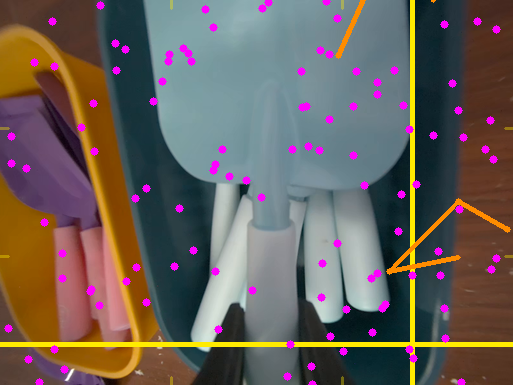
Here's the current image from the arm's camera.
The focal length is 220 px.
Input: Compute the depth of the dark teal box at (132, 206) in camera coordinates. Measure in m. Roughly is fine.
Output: 0.13
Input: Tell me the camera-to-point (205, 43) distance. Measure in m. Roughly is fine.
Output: 0.08
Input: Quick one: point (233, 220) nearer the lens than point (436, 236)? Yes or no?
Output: No.
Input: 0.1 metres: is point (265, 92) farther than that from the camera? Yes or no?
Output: No.
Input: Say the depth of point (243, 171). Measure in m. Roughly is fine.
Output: 0.09
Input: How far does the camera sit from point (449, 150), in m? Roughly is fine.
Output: 0.09
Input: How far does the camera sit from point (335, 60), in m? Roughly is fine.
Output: 0.08
